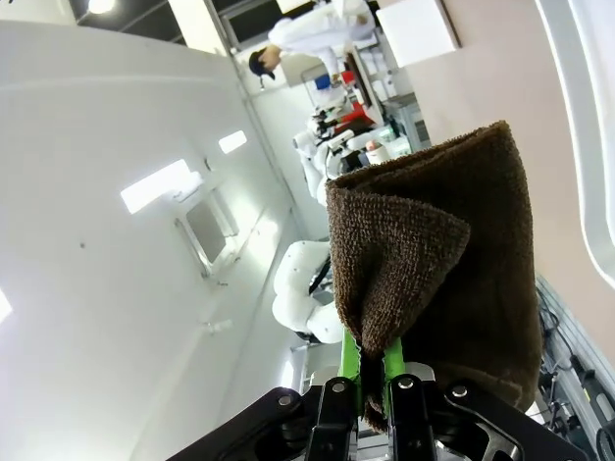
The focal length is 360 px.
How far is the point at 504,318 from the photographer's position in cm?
12.6

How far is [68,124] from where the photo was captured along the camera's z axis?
1.746 meters

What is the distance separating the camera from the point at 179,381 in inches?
78.12

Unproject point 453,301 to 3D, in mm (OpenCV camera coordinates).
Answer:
(55, 27, 126)

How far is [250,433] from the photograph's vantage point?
81mm

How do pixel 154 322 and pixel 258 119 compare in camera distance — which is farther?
pixel 258 119

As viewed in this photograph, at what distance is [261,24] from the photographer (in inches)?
190.55

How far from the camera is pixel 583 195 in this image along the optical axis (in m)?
0.253

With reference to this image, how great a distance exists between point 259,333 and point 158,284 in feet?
4.280

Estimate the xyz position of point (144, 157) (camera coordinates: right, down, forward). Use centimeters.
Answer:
(-121.4, -55.3, 245.5)

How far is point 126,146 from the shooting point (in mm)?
2271

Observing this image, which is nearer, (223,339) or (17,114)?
(17,114)

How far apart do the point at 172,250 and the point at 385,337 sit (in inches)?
99.24

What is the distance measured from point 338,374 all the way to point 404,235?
4.8cm

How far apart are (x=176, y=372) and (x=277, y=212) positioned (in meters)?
3.233

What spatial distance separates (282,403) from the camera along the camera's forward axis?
0.301ft

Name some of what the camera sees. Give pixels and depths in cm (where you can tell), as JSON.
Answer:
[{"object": "table", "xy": [492, 77], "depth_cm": 40.6}, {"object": "tray", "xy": [571, 53], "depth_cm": 20.7}, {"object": "folded brown cloth", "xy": [452, 279]}]

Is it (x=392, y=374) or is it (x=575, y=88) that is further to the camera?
(x=575, y=88)
